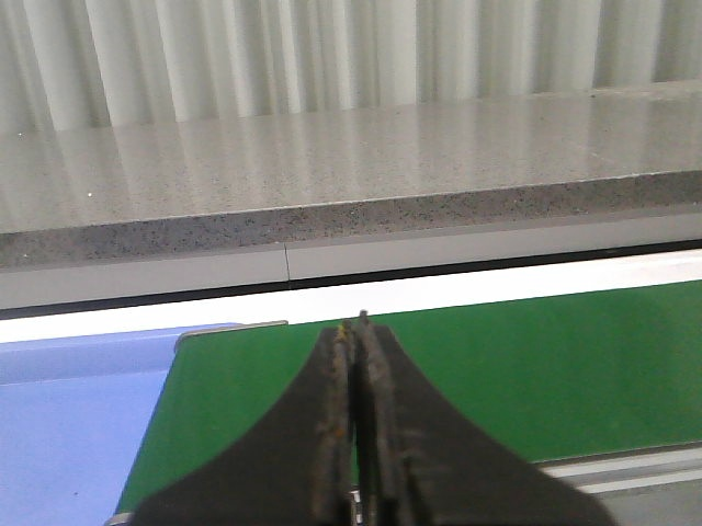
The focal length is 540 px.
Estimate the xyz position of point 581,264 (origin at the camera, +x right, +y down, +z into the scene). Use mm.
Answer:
(247, 28, 582)

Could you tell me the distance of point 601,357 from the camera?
32.6 centimetres

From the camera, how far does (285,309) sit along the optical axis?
541 millimetres

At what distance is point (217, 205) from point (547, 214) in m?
0.352

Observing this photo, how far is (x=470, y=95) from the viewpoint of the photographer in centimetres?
107.8

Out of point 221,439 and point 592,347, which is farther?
point 592,347

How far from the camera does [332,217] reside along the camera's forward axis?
554mm

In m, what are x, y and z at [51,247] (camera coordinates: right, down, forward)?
(-0.300, 0.008, 0.540)

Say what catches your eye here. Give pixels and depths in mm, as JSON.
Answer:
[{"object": "blue tray", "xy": [66, 416], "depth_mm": 407}]

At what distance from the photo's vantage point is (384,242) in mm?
584

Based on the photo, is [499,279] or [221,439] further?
[499,279]

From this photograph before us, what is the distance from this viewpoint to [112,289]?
57.2 cm

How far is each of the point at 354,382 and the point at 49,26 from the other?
1100mm

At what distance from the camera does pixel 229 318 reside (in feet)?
1.756

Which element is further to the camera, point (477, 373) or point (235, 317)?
point (235, 317)

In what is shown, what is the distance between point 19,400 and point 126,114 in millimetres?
740

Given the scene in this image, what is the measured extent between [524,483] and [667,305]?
1.208 feet

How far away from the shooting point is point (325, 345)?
108mm
